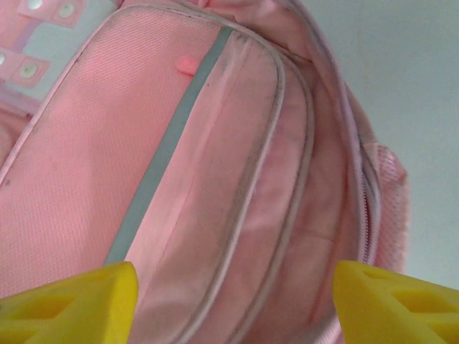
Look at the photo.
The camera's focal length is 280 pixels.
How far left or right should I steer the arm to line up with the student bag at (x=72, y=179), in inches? left: 3.9 inches
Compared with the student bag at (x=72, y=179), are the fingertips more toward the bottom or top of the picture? bottom
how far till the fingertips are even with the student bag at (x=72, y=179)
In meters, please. 0.082 meters
